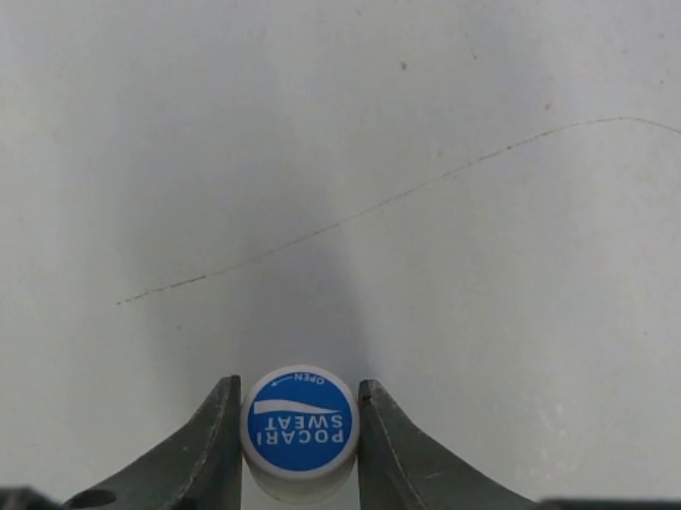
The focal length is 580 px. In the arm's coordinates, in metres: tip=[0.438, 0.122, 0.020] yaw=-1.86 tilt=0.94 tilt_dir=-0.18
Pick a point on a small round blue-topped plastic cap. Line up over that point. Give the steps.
Small round blue-topped plastic cap: at (300, 427)
Where the gripper would land: (304, 393)
Gap right in the picture ≈ 0.004 m
Gap up in the picture ≈ -0.006 m
Picture right, in the arm's axes = (cos(yaw), sin(yaw)) = (cos(-1.86), sin(-1.86)) = (-0.285, -0.958)
Picture up, in the arm's axes = (-sin(yaw), cos(yaw)) = (0.958, -0.285)
Move = gap right × picture right + gap up × picture up = 0.004 × (-0.285, -0.958) + (-0.006) × (0.958, -0.285) = (-0.007, -0.002) m
Goal = tip + move = (0.438, 0.122) + (-0.007, -0.002) = (0.431, 0.120) m
Length of the move = √((-0.007)² + (-0.002)²) = 0.007 m
Lined up already (within 0.02 m)? 0.007 < 0.02, so yes
